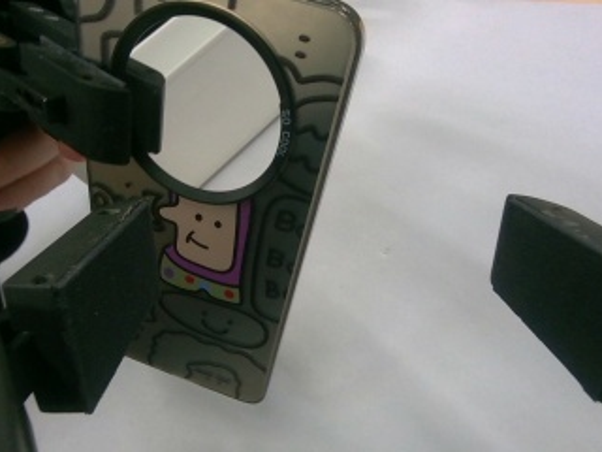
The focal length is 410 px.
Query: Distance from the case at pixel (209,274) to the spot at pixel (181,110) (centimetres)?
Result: 20.3 cm
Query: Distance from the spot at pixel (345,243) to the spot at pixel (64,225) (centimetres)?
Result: 30.8 cm
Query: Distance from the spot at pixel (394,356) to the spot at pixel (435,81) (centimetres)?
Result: 22.1 cm
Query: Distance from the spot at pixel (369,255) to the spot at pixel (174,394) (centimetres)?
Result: 14.3 cm
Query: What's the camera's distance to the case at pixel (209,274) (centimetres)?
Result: 14.0 cm
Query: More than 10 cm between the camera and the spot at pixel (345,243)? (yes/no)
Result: yes
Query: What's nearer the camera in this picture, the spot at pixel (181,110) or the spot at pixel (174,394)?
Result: the spot at pixel (174,394)
